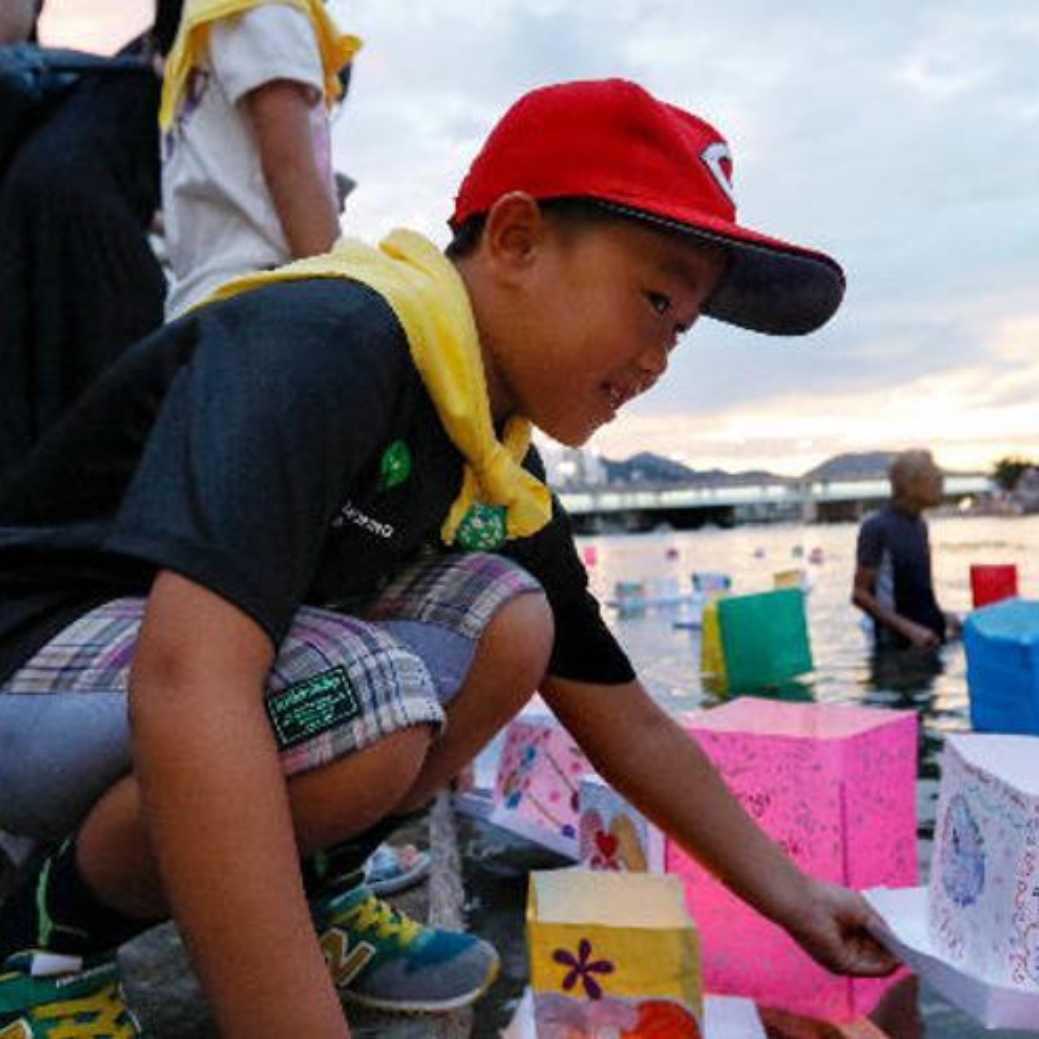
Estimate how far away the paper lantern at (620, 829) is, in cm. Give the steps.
Edges: (597, 776), (597, 869)
Physical size ~ 15.4 cm
Size in the image = 869 - 776 = 93 px
Focal length ~ 1240 px
Distance from the camera = focal length * physical size / size in the image = 1240 * 15.4 / 93 = 205.3 cm
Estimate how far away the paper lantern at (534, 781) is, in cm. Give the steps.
Edges: (546, 707), (526, 839)
Physical size ~ 27.0 cm
Size in the image = sqrt((546 - 526)**2 + (839 - 707)**2) = 134 px
Distance from the camera = focal length * physical size / size in the image = 1240 * 27.0 / 134 = 249.9 cm
